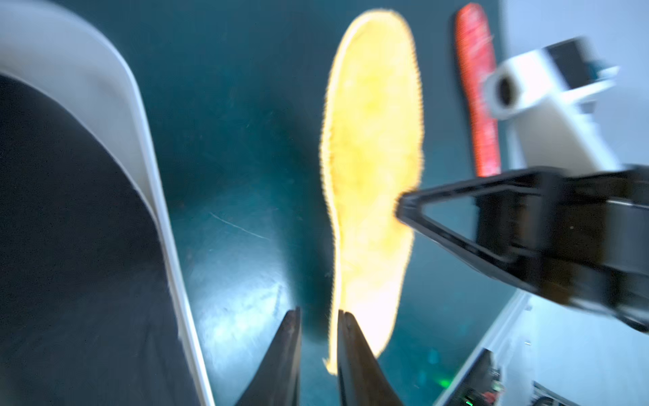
| distance from fingertips to the orange-yellow fleecy insole at pixel 373,127 | 11.1 cm |
